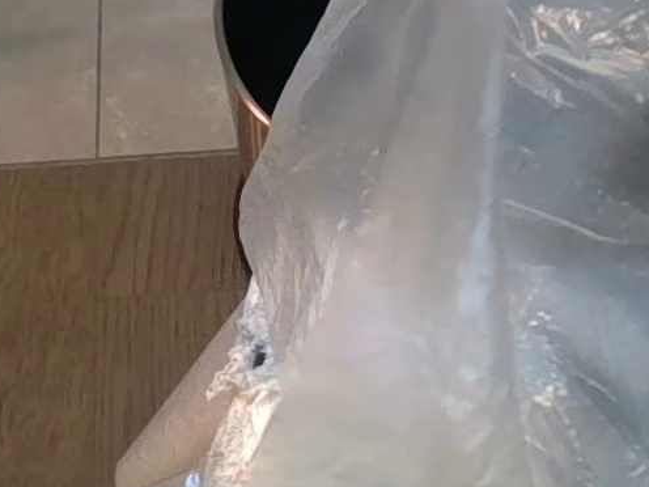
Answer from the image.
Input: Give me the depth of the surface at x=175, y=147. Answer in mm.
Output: Approx. 781 millimetres
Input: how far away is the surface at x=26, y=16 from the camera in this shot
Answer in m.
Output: Approx. 0.831 metres
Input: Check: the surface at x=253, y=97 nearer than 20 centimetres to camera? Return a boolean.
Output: False
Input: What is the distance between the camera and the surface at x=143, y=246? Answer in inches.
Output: Approx. 29.3 inches
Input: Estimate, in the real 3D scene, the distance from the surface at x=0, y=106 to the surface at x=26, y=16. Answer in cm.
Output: Approx. 10.2 centimetres
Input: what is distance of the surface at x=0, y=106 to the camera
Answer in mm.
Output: Approx. 793 millimetres
